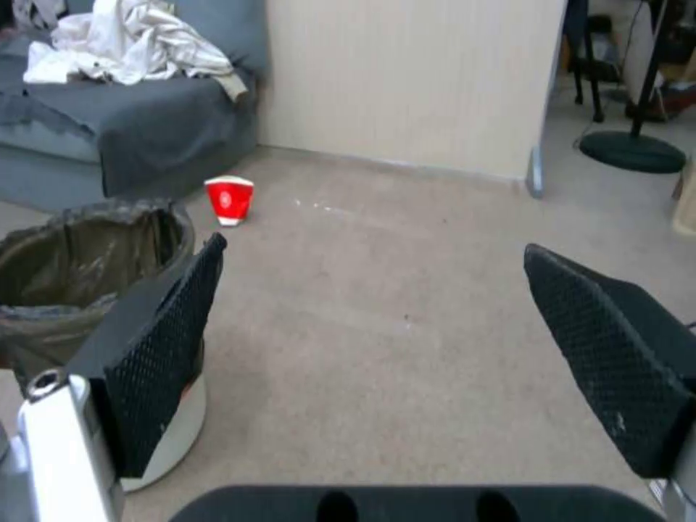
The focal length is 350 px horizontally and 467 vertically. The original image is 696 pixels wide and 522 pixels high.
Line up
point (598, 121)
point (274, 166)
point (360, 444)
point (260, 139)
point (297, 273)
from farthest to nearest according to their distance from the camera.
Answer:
point (598, 121)
point (260, 139)
point (274, 166)
point (297, 273)
point (360, 444)

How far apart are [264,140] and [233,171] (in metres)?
0.284

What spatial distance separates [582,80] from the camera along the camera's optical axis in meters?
2.543

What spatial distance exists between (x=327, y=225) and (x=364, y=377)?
0.526 m

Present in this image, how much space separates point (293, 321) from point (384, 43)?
39.33 inches

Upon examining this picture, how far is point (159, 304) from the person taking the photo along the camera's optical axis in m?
0.086

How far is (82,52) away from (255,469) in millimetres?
1306

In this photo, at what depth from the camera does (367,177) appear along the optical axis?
1.416 m

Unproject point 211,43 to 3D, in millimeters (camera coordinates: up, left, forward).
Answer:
(652, 546, 1381)

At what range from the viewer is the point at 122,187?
1.011 meters

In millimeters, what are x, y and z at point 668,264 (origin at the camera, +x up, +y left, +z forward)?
(0, -901, 993)

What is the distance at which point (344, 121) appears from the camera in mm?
1548

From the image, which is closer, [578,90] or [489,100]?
[489,100]

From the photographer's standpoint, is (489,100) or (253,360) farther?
(489,100)

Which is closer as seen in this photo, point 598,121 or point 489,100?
point 489,100

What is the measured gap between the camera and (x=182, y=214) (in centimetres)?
55.0

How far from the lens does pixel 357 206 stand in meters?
1.224

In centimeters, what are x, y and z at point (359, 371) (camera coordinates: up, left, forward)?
(-15.6, -1.8, 68.5)

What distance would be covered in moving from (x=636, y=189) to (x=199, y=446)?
1.659 meters

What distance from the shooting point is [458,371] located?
688 millimetres

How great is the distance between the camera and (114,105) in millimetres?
985

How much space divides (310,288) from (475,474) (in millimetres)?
492

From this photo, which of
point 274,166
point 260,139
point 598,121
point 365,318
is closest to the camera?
point 365,318
